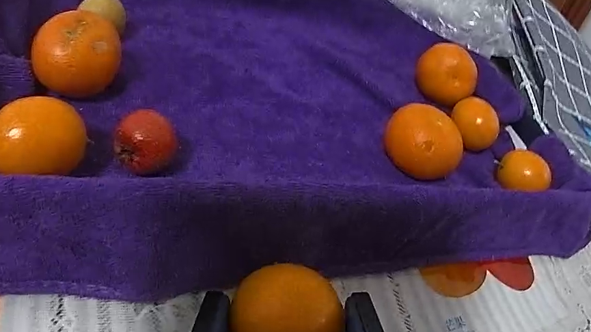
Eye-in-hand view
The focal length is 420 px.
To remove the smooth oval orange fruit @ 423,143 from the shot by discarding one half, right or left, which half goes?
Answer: right
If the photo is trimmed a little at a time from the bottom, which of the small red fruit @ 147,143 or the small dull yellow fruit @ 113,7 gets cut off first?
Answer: the small red fruit
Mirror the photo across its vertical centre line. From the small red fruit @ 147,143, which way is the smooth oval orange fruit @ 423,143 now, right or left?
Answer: left
